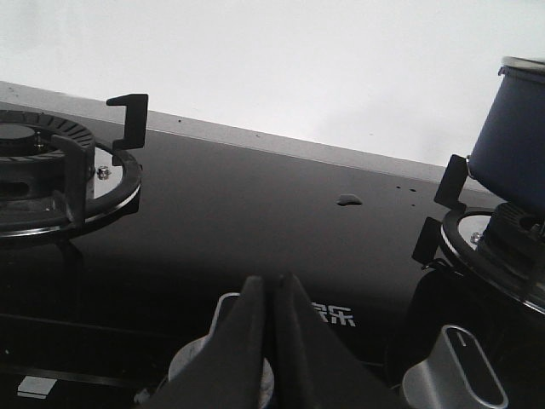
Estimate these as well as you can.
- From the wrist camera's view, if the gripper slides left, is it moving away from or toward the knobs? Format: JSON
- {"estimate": "away from"}
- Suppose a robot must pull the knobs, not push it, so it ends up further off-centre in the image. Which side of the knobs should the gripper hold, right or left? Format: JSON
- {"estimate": "right"}
